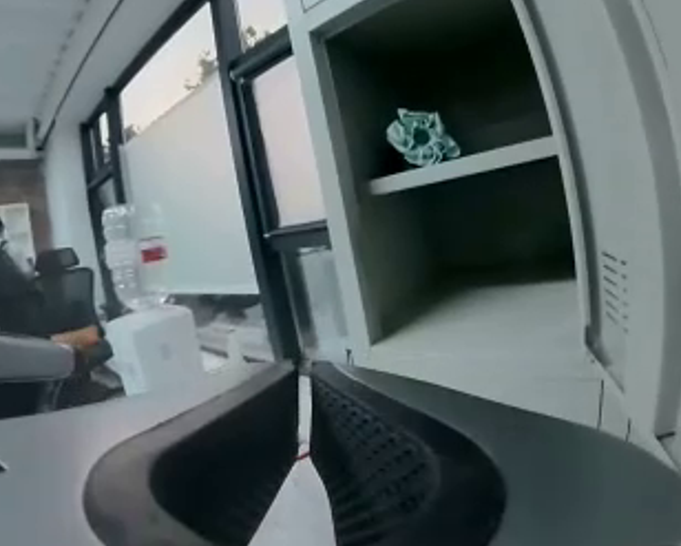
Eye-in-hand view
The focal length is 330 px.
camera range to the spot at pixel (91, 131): 2.784 metres
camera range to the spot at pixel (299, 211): 1.419 metres
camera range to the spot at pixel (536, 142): 0.310 metres
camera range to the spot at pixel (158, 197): 2.141 metres
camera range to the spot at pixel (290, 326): 1.625 metres
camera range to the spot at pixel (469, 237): 0.728 metres
